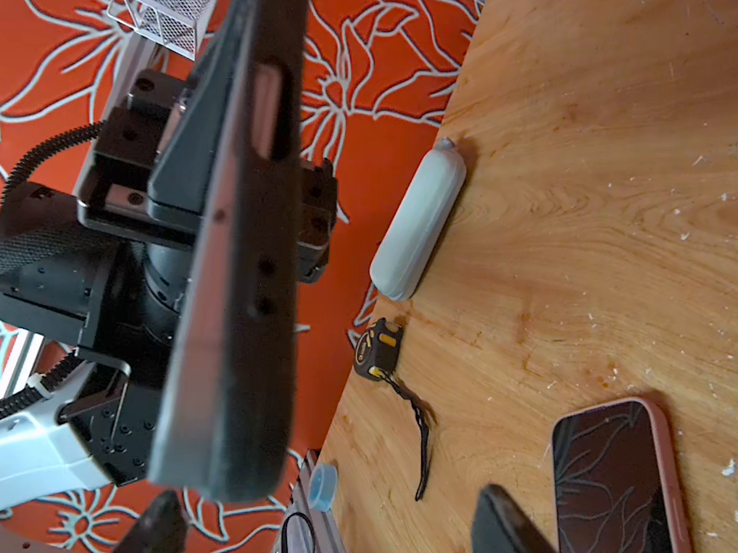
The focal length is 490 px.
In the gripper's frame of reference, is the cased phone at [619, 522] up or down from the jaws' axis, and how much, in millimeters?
Move the gripper 151 mm down.
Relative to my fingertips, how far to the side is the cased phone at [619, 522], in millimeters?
Estimate: 148 mm right.
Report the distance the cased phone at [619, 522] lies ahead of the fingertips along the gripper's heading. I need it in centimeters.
10.4 cm in the pointing direction.
